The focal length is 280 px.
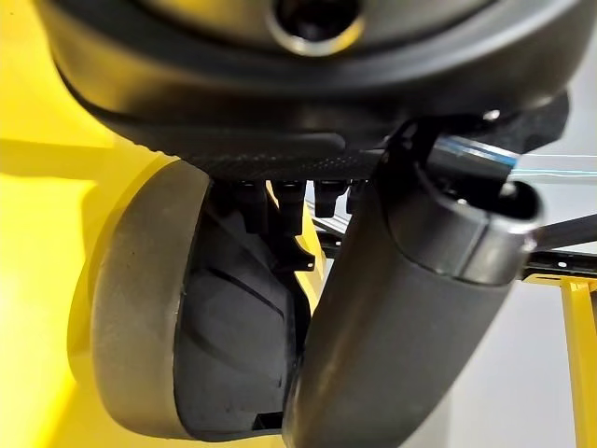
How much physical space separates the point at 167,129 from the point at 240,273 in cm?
11.3

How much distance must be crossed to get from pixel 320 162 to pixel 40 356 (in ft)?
0.35

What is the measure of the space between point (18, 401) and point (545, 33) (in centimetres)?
15.4

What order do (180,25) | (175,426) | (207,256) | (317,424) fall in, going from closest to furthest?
1. (180,25)
2. (317,424)
3. (175,426)
4. (207,256)

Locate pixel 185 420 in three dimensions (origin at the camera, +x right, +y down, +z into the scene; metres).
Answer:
(-0.050, 0.073, 0.110)

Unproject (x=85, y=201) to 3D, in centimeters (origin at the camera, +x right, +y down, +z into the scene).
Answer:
(-8.1, -1.2, 10.1)

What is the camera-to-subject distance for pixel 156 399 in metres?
0.10

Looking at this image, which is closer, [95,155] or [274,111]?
[274,111]

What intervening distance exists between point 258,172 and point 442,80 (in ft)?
0.17

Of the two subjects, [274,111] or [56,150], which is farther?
[56,150]

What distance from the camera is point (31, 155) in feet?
0.28

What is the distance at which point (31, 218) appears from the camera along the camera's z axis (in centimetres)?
8.6

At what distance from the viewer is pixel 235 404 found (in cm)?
15.3

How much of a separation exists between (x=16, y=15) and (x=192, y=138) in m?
0.07

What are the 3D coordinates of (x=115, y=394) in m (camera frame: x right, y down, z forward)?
(-0.069, 0.056, 0.098)

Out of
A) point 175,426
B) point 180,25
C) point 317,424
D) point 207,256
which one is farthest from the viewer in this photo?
point 207,256

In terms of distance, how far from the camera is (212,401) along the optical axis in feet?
0.46

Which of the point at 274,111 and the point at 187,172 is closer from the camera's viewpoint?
the point at 274,111

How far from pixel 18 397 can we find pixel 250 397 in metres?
0.11

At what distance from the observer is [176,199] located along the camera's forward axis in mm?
106

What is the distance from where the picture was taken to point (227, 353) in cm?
14.8

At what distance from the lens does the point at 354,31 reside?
42mm

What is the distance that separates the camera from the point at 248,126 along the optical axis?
0.06 metres
